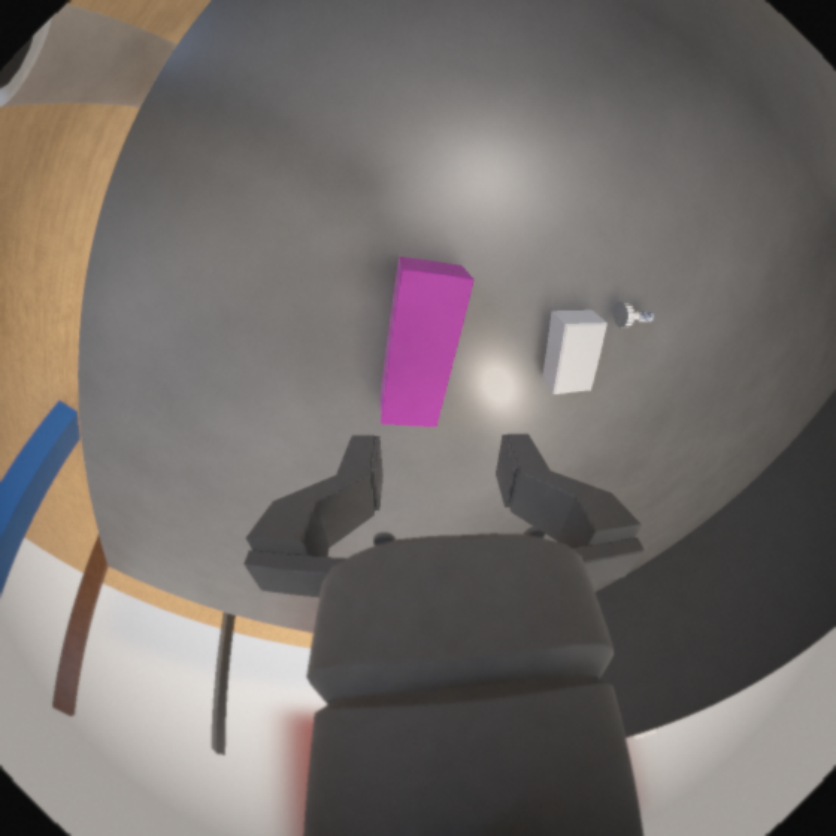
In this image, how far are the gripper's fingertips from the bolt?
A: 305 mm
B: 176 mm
B
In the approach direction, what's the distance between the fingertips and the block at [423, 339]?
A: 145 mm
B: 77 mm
B
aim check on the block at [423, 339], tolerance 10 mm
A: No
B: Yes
A
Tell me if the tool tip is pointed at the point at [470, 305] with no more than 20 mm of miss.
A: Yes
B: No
B
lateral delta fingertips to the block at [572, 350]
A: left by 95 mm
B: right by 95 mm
B
